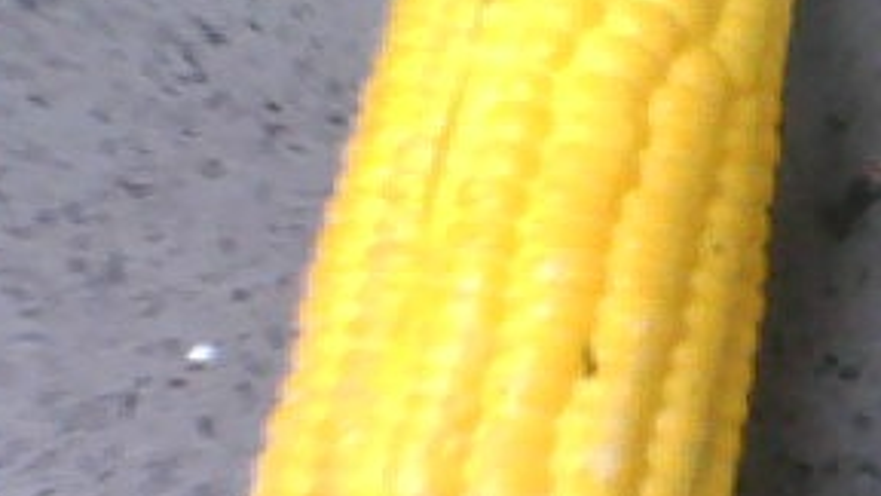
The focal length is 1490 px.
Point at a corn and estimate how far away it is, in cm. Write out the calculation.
Pixel: (524, 436)
Endpoints: (285, 385), (736, 467)
Size in the image = √((736 − 285)² + (467 − 385)²) = 458 px
Physical size ≈ 4.9 cm
Distance = focal length × physical size ÷ size in the image = 1490 × 4.9 ÷ 458 = 15.9 cm
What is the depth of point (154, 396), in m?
0.21
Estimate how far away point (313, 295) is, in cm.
17.1
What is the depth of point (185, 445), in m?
0.20
